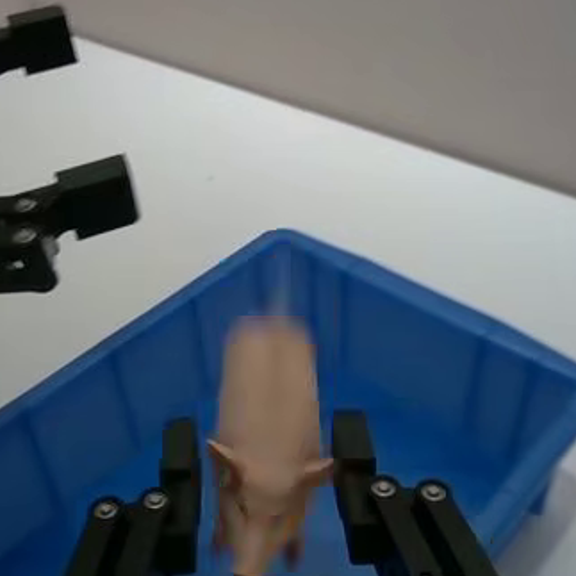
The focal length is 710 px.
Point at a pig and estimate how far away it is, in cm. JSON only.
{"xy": [266, 428], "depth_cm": 16.1}
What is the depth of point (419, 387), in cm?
34.2
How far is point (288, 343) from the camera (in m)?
0.17
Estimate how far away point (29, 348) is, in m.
0.42
